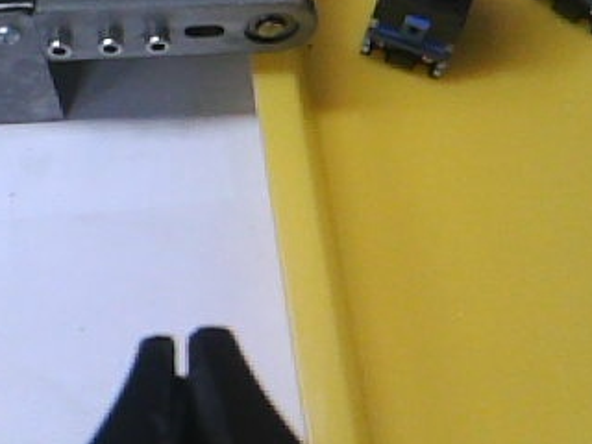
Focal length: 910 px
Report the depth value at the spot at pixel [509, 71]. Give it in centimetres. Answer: 33.4
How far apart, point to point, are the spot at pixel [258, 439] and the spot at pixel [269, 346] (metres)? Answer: 0.206
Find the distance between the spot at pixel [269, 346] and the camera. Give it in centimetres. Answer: 29.3
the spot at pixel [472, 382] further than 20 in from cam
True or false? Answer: false
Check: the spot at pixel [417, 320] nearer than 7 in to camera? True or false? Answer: false
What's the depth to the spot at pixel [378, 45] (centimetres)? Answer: 31.8
